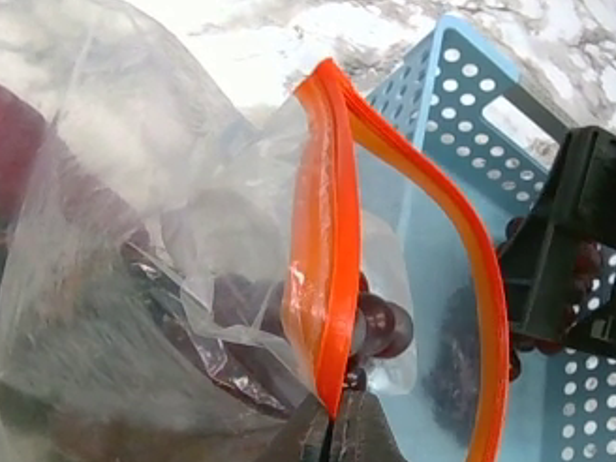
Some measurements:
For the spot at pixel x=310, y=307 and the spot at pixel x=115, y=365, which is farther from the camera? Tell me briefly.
The spot at pixel x=115, y=365.
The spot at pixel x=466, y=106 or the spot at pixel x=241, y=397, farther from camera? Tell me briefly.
I'd go with the spot at pixel x=466, y=106.
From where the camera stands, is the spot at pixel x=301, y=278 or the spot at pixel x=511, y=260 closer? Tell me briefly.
Closer: the spot at pixel x=301, y=278
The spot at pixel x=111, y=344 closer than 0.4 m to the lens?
Yes
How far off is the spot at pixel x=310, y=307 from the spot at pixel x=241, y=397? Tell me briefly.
0.048 m or so.
